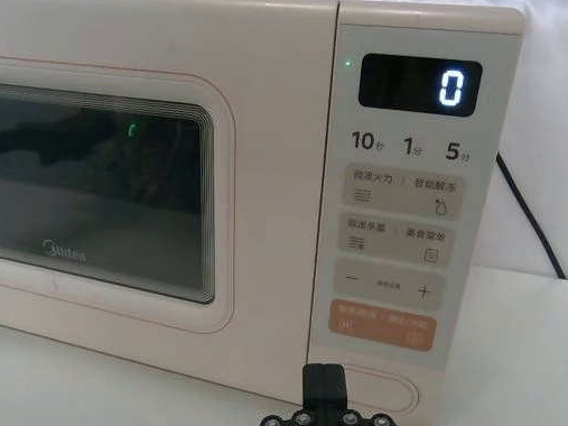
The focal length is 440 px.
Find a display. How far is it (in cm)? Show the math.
Pixel: (421, 86)
Endpoints: (360, 78), (479, 90)
Size in pixels = sqrt((479 - 360)^2 + (90 - 78)^2) = 120 px
Actual size: about 5.3 cm
Distance from the camera = focal length * actual size / size in pixels = 440 * 5.3 / 120 = 19.4 cm
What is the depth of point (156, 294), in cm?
29.7
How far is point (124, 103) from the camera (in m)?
0.249
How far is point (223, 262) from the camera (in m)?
0.266
